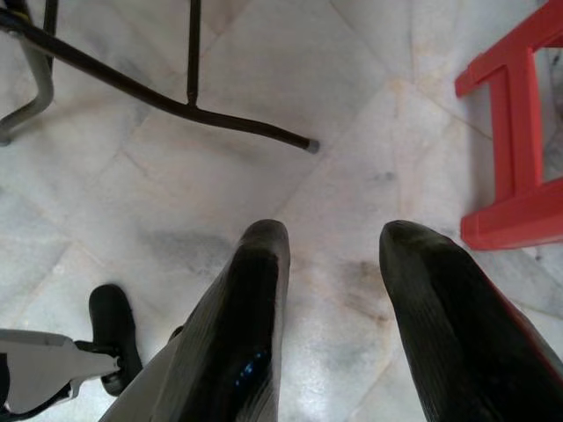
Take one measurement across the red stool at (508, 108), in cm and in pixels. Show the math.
Actual size ~ 33.5 cm
Endpoints: (508, 32), (508, 248)
Size in pixels = 248 - 32 = 216 px
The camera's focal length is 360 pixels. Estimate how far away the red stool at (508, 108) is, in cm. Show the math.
Distance from the camera = focal length * actual size / size in pixels = 360 * 33.5 / 216 = 55.8 cm
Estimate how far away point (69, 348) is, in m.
0.490
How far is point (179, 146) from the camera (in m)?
0.695
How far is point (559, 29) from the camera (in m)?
0.461
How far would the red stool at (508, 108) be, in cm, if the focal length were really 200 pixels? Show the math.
Distance from the camera = focal length * actual size / size in pixels = 200 * 33.5 / 216 = 31.0 cm
